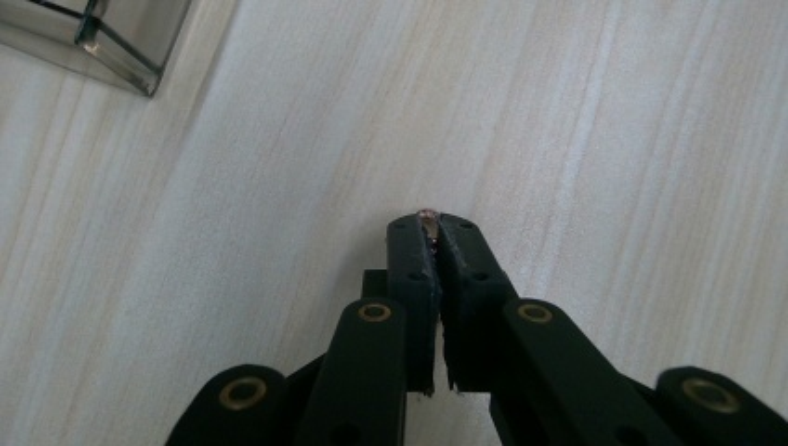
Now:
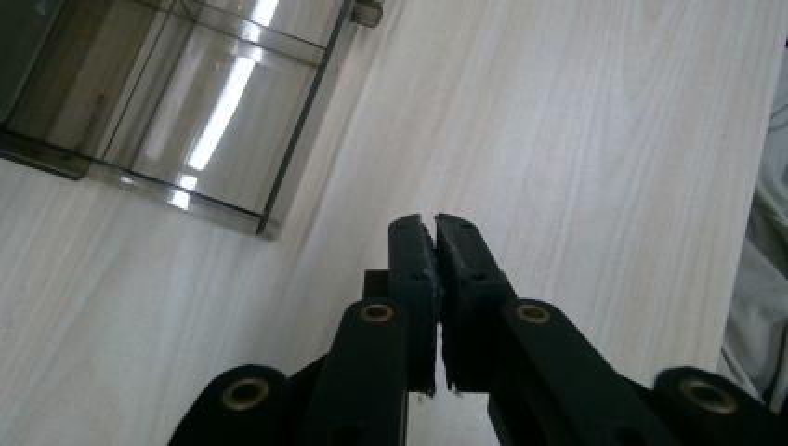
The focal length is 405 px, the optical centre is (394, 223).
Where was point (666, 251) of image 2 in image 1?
[751, 118]
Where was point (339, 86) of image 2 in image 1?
out of view
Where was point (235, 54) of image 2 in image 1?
out of view
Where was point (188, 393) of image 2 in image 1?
[29, 318]
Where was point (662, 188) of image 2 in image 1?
[750, 22]
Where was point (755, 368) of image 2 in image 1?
out of view
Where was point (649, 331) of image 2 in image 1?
[722, 236]
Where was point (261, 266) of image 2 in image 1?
[136, 135]
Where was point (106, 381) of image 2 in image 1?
out of view
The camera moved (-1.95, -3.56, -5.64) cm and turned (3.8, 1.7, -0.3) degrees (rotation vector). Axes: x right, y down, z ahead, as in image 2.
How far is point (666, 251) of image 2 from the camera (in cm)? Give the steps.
Same point in image 1: (751, 118)
Lens distortion: small
Without the rotation = (751, 118) rotated by (-3.8, -1.7, 0.3) degrees = (726, 150)
Parallax in y = 150 - 251 = -101 px
Pixels from centre = 150 - 223 = -73 px
Depth = (focal length · move down - pixels from centre · move ahead) / parallax = (405 · (-3.56) - (-73) · (-5.64)) / (-101) = (-1441.8 - 411.72) / (-101) = -1853.52 / (-101) = 18.4 cm
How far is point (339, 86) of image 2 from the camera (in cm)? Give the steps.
Same point in image 1: out of view, so can't triangulate
Depth ≈ 17.9 cm
